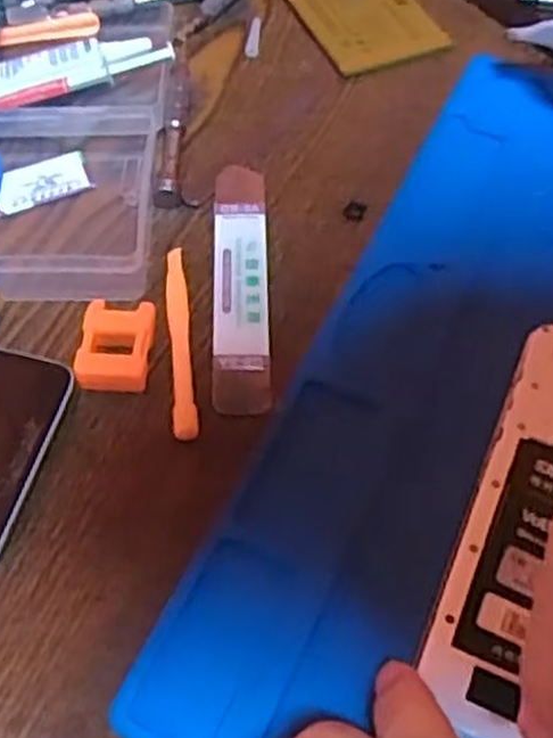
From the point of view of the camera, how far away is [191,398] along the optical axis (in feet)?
1.028

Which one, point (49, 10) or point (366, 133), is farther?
point (49, 10)

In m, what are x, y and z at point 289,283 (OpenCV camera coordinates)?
(0.005, -0.034, 0.349)

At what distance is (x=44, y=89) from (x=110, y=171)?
0.051 metres

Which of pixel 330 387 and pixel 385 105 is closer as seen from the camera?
pixel 330 387

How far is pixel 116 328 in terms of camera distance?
32.0cm

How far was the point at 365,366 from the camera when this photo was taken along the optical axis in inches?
12.88

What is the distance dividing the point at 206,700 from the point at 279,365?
0.117 meters

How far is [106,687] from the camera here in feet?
0.871

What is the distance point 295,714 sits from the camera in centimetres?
26.2

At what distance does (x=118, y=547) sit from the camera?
288 mm

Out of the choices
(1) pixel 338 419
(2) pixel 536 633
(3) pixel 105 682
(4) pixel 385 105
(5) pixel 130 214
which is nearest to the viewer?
(2) pixel 536 633

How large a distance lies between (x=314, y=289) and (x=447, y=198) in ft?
0.228

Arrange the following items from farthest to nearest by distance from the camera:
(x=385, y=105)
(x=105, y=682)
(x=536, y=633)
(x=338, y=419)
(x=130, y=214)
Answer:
(x=385, y=105)
(x=130, y=214)
(x=338, y=419)
(x=105, y=682)
(x=536, y=633)

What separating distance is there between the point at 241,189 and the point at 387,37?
0.382ft

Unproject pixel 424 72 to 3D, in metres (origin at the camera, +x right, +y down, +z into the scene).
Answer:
(0.068, -0.136, 0.413)

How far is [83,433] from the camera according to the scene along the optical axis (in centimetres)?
31.1

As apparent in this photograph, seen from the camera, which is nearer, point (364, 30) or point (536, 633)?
point (536, 633)

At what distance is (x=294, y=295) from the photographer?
0.345m

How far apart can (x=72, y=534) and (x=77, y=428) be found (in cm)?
3.9

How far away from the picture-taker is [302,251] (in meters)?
0.358

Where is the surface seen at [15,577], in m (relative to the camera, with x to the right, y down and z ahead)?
(-0.083, 0.066, 0.283)

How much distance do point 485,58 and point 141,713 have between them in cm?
31.2
